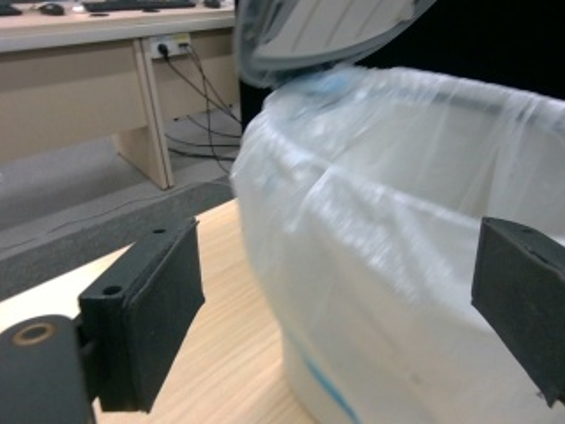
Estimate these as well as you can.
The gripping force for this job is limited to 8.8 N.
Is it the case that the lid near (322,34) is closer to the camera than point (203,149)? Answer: yep
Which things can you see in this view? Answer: A lined bin with a raised lid, black gripper fingers, a wooden surface, a desk, keyboards, mice, a power outlet and cables.
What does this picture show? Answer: It shows a robot gripper's view of an open bin with a plastic liner on a wooden surface in an office-like room.
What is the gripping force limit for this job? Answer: 8.8 N
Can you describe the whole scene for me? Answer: A white bin lined with a translucent plastic bag stands on a light wood surface, with its grey lid raised. Two black gripper fingers reach in from the left and right sides. Behind it is a desk with keyboards and mice on top, and dark cables run down to a grey carpeted floor.
